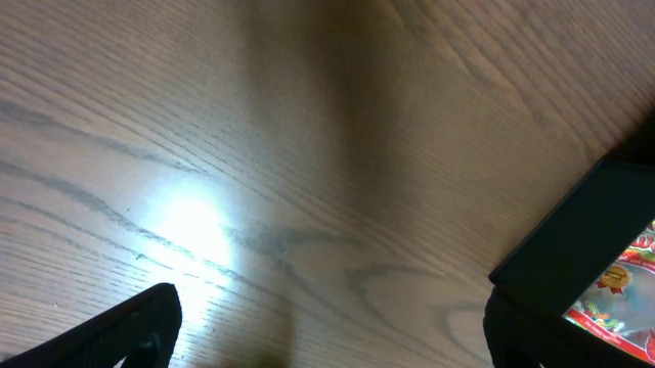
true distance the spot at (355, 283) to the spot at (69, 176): 0.251 m
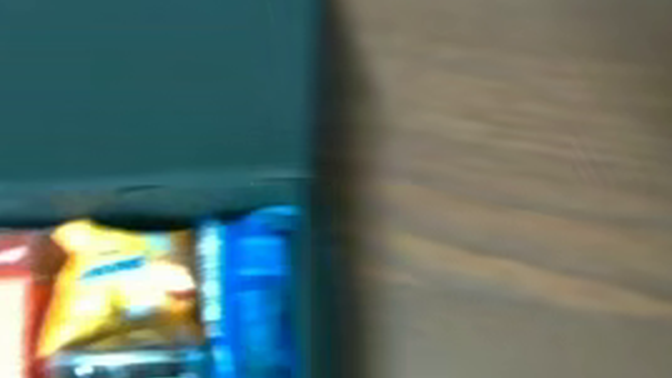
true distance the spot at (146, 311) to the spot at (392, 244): 0.122 m
